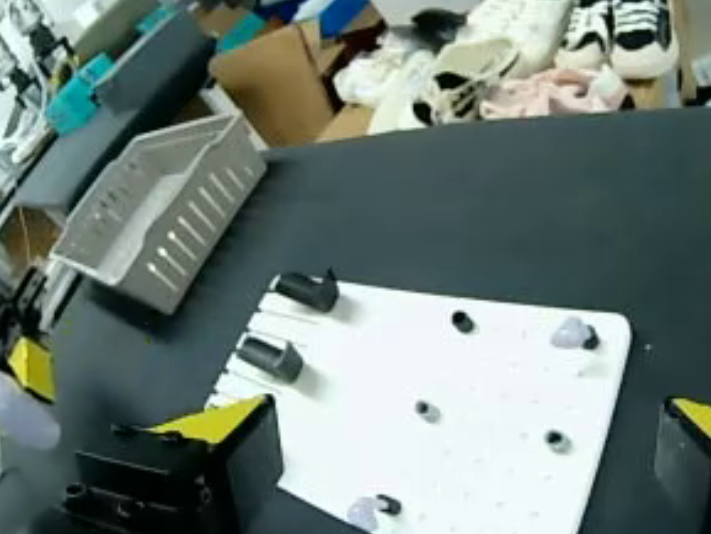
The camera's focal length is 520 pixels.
As the crow flies, the surface at column 311, row 116 to the surface at column 306, row 102 is 2.2 inches.
Between the surface at column 626, row 131 and the surface at column 311, row 116, the greater distance from the camera belongs to the surface at column 311, row 116.
Of the surface at column 618, row 77 and the surface at column 306, row 102, the lower depth value goes to the surface at column 618, row 77.
